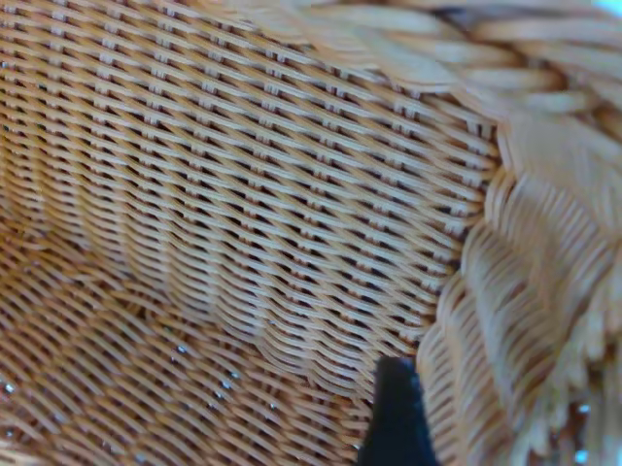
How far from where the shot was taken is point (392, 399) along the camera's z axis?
10.5cm

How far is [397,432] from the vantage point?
0.095 m

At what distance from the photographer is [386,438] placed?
93 mm
